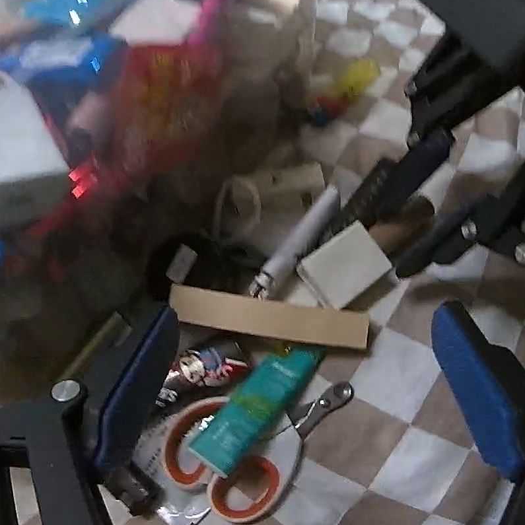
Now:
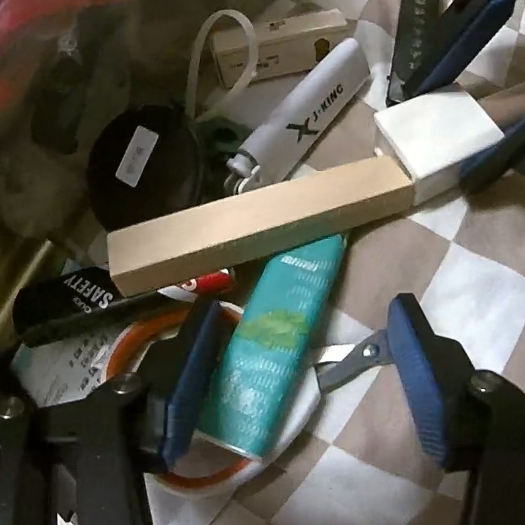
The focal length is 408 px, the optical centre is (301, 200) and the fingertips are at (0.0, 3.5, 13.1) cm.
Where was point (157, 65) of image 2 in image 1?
[194, 201]
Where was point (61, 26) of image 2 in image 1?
[139, 185]
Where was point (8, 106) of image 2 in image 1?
[102, 232]
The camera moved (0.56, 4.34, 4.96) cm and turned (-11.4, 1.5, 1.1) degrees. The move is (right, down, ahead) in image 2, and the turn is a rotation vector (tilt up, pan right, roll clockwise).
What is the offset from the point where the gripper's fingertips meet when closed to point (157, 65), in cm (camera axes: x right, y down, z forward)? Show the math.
Match in image 1: (194, 201)
Lens distortion: too large to triangulate
Depth ≈ 16.9 cm
Right of the camera ≈ -6.5 cm
Down from the camera ≈ -6.1 cm
From the fingertips = (right, down, depth) − fingertips = (-6.5, -6.1, 16.9) − (0.0, 3.5, 13.1) = (-6.5, -9.6, 3.8) cm
Between the fingers? no
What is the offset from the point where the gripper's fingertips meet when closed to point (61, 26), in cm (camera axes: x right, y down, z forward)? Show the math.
Match in image 1: (139, 185)
Lens distortion: too large to triangulate
Depth ≈ 11.9 cm
Right of the camera ≈ -8.7 cm
Down from the camera ≈ -6.3 cm
From the fingertips = (right, down, depth) − fingertips = (-8.7, -6.3, 11.9) − (0.0, 3.5, 13.1) = (-8.7, -9.8, -1.2) cm
Between the fingers? no
